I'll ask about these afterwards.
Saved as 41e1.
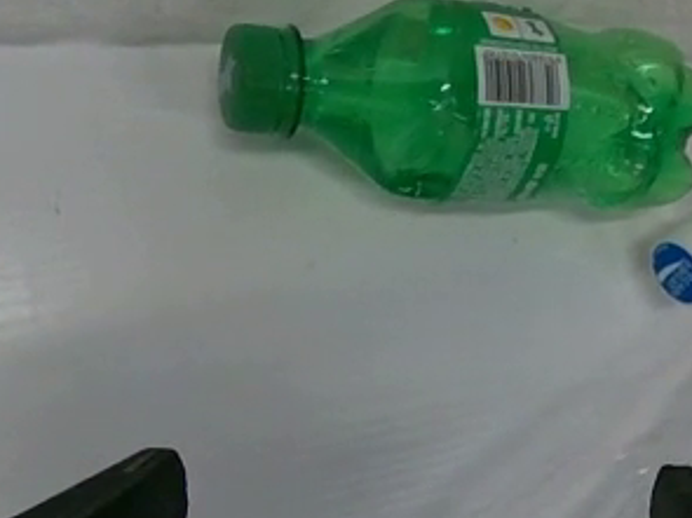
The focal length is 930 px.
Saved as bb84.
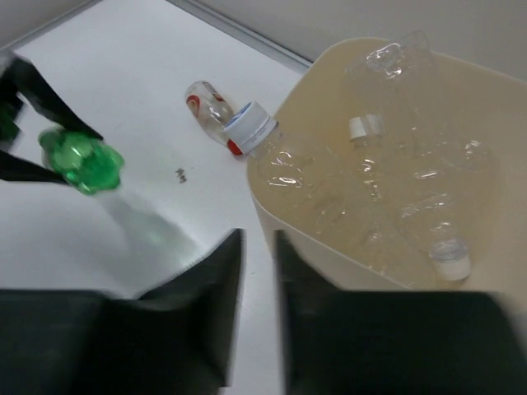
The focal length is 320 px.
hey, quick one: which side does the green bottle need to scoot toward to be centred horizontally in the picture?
Right.

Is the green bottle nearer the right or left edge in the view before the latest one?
Right.

